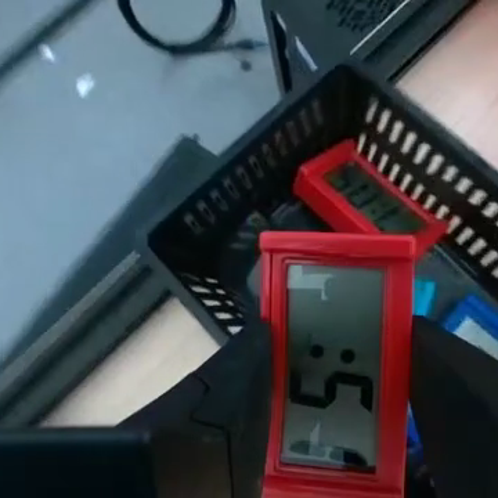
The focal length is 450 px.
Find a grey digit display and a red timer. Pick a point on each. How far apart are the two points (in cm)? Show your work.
Grey digit display: pixel (335, 292), depth ≈ 9.7 cm
Red timer: pixel (340, 186), depth ≈ 19.2 cm
Gap across the image ≈ 3.9 cm
Depth gap = 19.2 - 9.7 = 9.5 cm
Straight-line distance = √(gap across the image² + depth gap²) = √(3.9² + 9.5²) = 10.3 cm
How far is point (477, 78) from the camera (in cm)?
22.3
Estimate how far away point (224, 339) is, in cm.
15.1
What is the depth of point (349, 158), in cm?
19.8
